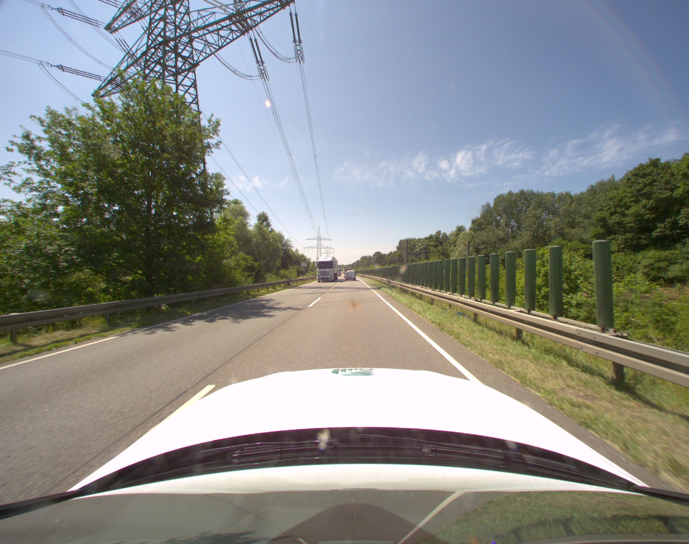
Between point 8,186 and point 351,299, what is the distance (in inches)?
529

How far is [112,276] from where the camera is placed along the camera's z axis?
1178cm

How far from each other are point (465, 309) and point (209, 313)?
9193 mm

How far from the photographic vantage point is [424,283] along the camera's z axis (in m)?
12.6

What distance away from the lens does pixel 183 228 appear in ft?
43.3

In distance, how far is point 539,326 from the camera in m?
4.37

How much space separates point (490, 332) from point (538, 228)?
189ft

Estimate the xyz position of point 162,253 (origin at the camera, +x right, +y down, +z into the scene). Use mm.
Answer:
(-9012, -801, 12401)

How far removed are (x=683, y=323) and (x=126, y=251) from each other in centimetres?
1653

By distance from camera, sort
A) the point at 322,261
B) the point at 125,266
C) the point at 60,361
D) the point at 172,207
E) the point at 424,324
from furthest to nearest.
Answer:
the point at 322,261
the point at 172,207
the point at 125,266
the point at 424,324
the point at 60,361

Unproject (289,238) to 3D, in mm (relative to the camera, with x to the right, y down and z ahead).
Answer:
(-17485, -9121, 75650)

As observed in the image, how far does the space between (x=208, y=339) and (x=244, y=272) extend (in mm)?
21188

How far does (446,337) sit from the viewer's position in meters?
5.92

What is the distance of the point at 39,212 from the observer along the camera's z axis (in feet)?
32.3

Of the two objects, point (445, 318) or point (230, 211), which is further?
point (230, 211)

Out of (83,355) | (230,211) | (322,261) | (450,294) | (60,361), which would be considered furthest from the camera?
(322,261)

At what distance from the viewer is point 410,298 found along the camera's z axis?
13.5 meters

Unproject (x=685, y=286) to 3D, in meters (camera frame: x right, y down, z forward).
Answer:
(7.98, 0.37, 6.11)

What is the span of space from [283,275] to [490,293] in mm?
47739

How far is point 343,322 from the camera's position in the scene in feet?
24.9

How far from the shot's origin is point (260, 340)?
5.81 m

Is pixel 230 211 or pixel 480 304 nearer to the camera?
pixel 480 304

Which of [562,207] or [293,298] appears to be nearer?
[293,298]
